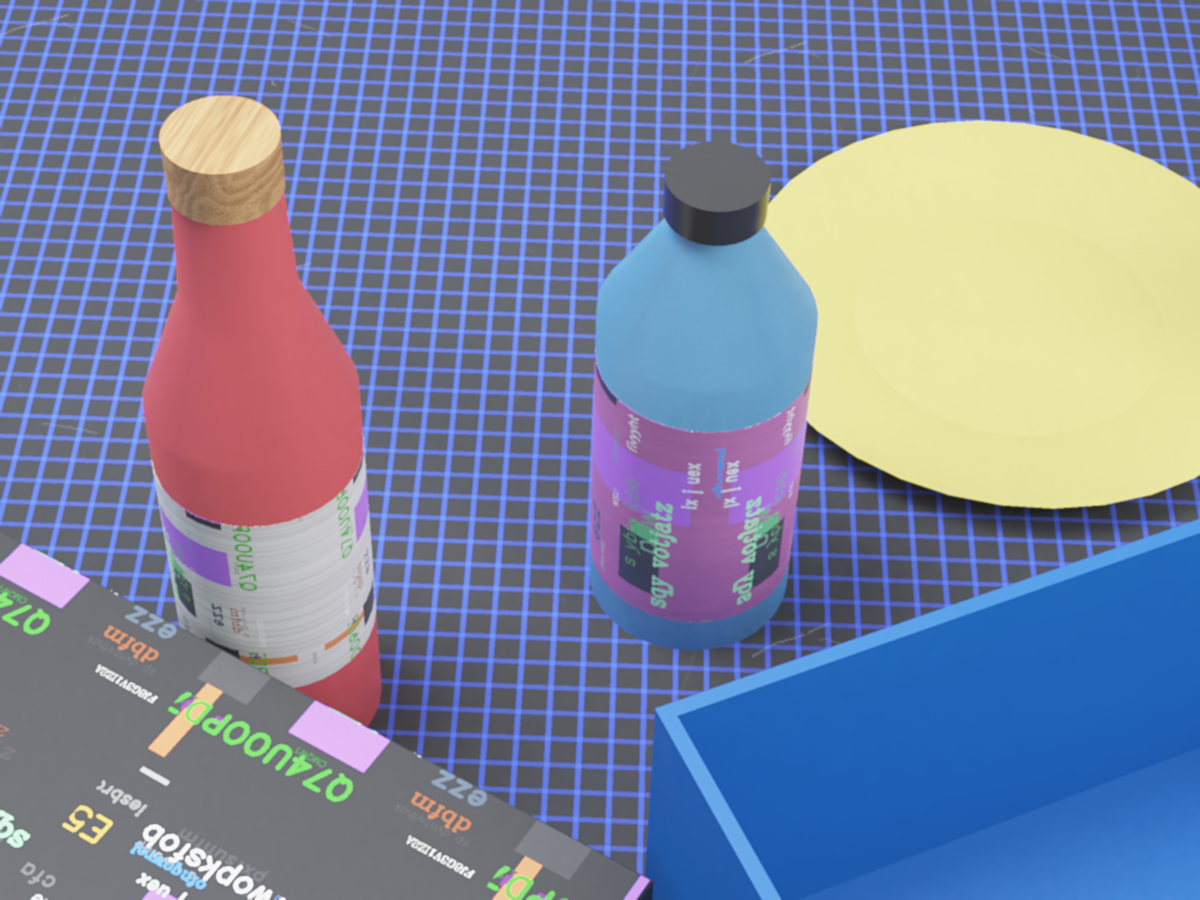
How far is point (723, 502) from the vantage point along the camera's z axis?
0.747 meters

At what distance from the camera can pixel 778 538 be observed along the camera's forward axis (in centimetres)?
77.8

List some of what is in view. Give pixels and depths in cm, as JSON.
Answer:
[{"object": "plate", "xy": [1003, 311], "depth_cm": 90.4}]

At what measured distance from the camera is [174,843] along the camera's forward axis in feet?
2.203

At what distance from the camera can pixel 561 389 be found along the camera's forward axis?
0.878 meters

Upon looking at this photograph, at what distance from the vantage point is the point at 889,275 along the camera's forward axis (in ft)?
3.003

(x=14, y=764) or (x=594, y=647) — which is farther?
(x=594, y=647)

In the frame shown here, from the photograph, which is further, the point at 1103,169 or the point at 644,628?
the point at 1103,169

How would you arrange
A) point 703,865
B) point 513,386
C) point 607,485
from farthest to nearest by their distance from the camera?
point 513,386 > point 607,485 > point 703,865

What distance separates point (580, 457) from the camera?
0.856 meters

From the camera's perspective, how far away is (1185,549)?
0.684 metres

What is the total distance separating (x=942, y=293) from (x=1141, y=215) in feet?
0.285

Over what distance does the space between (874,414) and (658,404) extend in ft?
0.522

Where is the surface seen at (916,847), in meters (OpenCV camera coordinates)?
(0.095, 0.120, 0.742)

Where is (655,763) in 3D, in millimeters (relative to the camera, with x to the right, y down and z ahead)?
(15, 83, 651)

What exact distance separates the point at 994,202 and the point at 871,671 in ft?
1.082

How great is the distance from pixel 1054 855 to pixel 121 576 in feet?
1.034

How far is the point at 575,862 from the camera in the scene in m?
0.670
